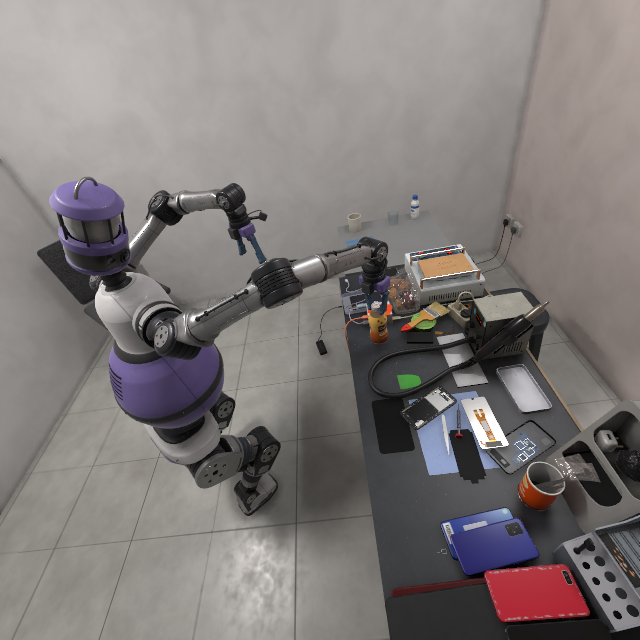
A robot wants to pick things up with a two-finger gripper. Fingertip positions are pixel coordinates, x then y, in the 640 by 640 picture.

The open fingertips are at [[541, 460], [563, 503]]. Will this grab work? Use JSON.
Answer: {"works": true}

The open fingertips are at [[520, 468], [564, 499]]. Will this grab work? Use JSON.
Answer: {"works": true}

